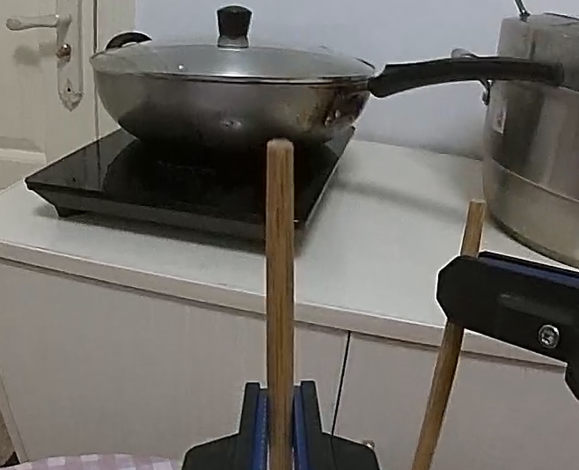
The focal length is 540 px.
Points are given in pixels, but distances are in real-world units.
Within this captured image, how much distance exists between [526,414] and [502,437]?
0.03 meters

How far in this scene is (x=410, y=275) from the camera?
462 millimetres

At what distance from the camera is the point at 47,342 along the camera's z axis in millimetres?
495

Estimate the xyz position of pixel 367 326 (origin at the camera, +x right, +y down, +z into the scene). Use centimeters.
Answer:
(5.9, 6.8, 40.5)

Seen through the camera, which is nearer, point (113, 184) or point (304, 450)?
point (304, 450)

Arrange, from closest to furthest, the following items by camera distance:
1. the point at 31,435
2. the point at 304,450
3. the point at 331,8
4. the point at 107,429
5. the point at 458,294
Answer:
the point at 304,450 < the point at 458,294 < the point at 107,429 < the point at 31,435 < the point at 331,8

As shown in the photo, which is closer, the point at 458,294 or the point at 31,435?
the point at 458,294

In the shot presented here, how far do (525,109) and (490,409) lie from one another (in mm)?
290

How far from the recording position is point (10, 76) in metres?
0.95

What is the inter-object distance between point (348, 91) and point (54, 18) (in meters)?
0.61

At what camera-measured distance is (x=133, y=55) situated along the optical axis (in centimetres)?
56.5

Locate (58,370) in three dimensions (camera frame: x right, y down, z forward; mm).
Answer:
(-236, 137, 508)

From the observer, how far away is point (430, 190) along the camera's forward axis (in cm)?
65.9

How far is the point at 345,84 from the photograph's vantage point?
50.3cm

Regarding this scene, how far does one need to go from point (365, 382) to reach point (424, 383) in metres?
0.05

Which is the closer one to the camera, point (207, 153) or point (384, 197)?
point (207, 153)

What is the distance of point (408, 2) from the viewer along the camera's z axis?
29.40 inches

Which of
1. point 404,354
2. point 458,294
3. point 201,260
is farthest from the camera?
point 201,260

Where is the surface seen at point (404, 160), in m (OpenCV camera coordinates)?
(0.166, -0.109, 0.773)

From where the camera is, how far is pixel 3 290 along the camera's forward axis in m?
0.48

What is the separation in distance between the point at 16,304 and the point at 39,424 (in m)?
0.17

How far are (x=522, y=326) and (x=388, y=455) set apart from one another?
15.26 inches

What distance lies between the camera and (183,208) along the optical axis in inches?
18.00
